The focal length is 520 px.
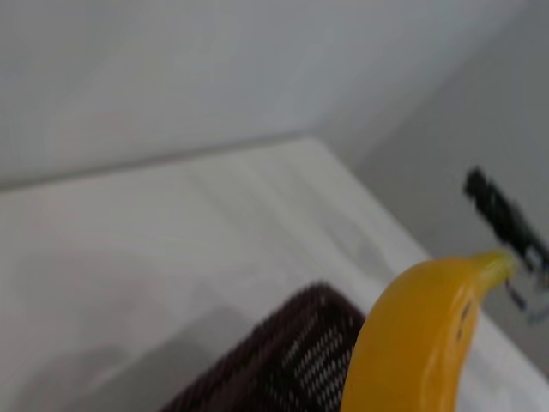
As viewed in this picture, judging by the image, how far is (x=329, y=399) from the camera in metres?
0.45

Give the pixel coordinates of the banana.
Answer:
[421, 343]

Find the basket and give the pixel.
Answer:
[283,369]
